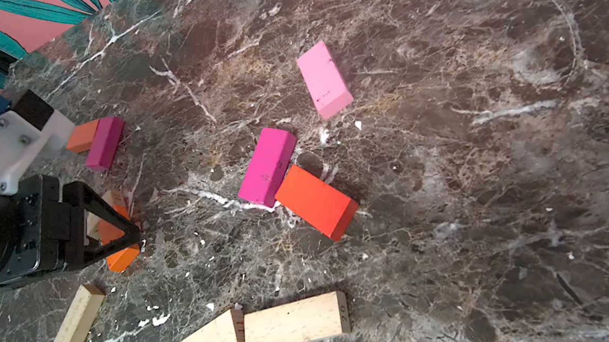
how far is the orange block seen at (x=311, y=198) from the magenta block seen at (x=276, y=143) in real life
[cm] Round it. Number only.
6
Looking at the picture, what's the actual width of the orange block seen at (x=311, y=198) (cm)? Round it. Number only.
3
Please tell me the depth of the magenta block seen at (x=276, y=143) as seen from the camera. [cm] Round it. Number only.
29
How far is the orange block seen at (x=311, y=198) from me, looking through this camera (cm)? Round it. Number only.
26
